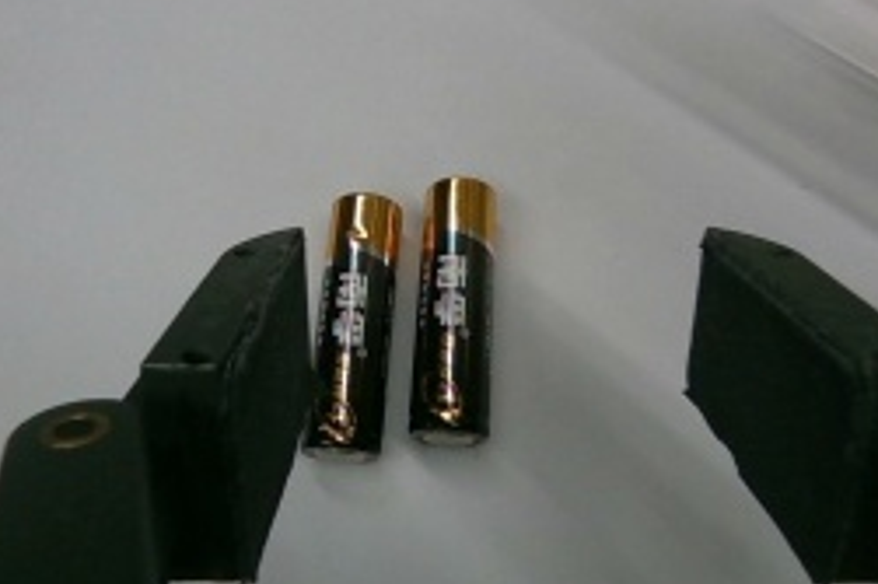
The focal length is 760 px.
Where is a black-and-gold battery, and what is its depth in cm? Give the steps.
Pixel: (351, 344)
Edge pixels: (341, 456), (369, 195)
Size in the image = sqrt((369 - 341)^2 + (456 - 195)^2) = 262 px
Real size: about 5.0 cm
Depth = focal length * real size / size in the image = 760 * 5.0 / 262 = 14.5 cm
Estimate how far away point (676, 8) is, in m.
0.179
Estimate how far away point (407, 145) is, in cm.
16.8
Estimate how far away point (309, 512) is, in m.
0.134
